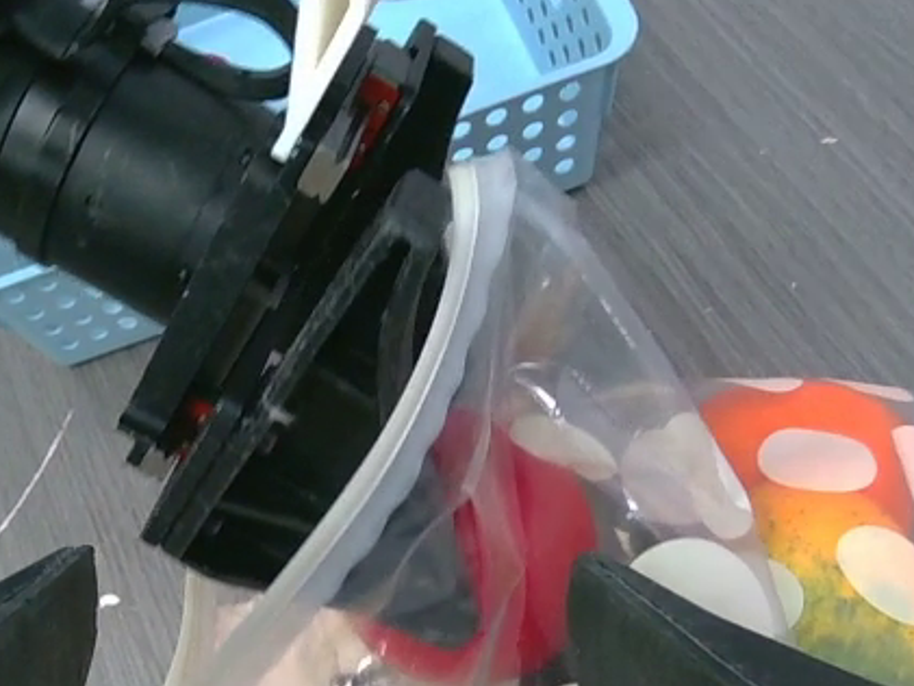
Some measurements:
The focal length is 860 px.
jaw tips to the basket near x=548, y=42 forward along the approach axis: 12.5 inches
lateral move to align with the basket near x=548, y=42: 3.8 inches right
